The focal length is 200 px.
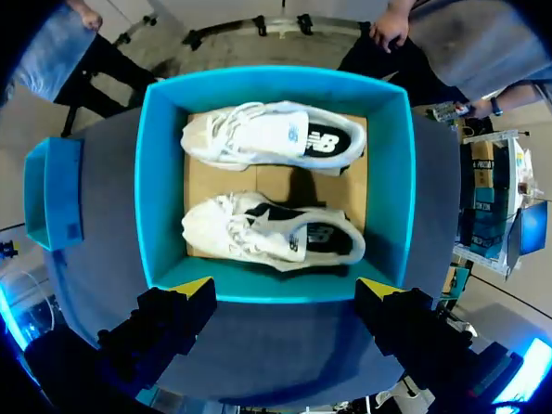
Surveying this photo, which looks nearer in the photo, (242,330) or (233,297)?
(233,297)

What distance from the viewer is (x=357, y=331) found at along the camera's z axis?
0.39 metres

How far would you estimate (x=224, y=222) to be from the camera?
0.27m

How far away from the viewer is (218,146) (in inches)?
8.92

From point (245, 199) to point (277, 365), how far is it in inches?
17.79

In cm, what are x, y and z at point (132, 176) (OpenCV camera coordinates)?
(-32.7, -6.9, 35.1)

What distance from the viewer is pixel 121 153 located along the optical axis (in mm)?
346

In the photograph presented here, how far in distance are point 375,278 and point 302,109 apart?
265mm

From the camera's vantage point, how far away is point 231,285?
25.7 cm

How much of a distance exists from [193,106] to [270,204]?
0.748 feet

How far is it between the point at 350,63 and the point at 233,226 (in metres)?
0.70

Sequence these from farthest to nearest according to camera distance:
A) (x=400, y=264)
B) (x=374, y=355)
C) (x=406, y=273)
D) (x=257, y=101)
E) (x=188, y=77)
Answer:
(x=374, y=355) → (x=406, y=273) → (x=257, y=101) → (x=400, y=264) → (x=188, y=77)

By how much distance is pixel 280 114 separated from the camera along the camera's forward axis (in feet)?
0.74

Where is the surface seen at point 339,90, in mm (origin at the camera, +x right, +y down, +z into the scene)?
(91, -173, 241)

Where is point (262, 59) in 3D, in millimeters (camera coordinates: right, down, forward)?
(-108, -990, 1042)

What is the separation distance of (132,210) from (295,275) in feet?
1.24

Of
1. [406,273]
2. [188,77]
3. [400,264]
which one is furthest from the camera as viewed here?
[406,273]

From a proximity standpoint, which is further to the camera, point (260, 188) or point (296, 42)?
point (296, 42)

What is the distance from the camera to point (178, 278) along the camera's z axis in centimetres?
26.4

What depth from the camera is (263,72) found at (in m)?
0.21

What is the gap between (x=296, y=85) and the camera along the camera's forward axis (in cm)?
24.0

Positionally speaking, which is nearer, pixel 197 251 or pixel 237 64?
pixel 197 251

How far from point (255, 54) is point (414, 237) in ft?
4.55
